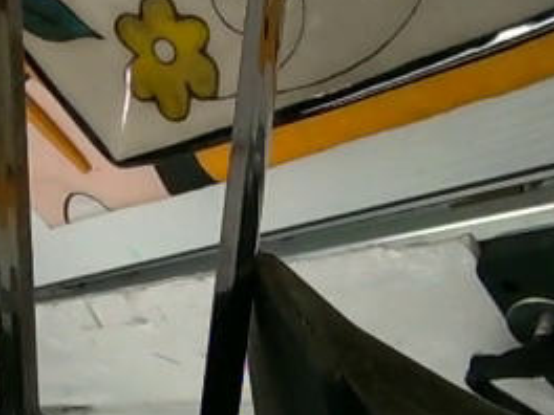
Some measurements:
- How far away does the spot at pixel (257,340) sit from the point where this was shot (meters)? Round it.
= 0.13
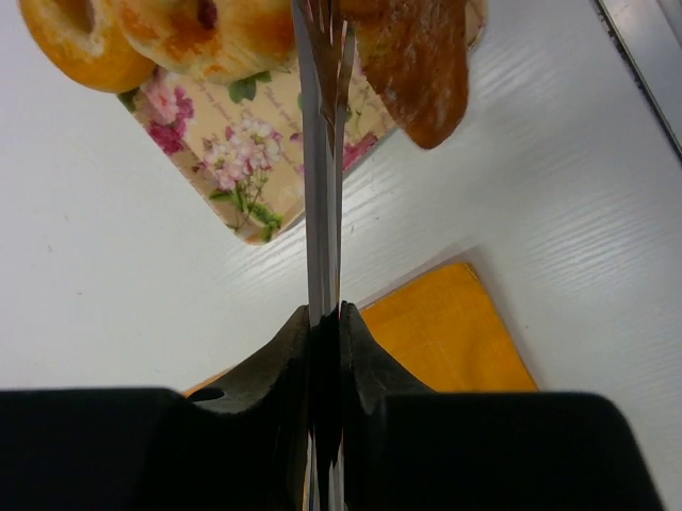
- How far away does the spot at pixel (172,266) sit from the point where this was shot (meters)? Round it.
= 0.35
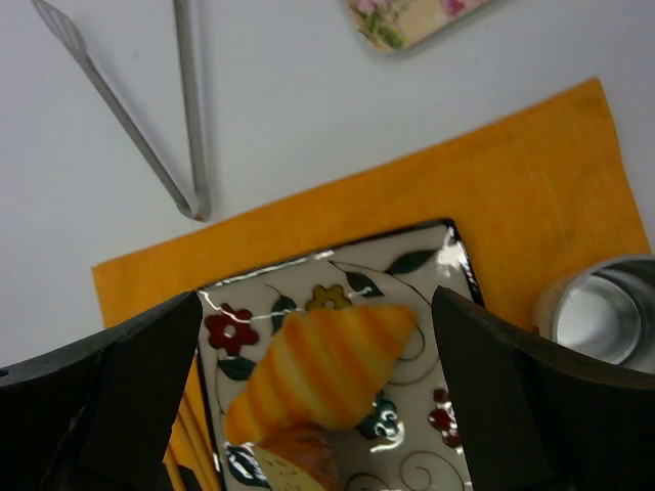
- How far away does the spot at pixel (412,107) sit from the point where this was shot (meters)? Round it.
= 0.30
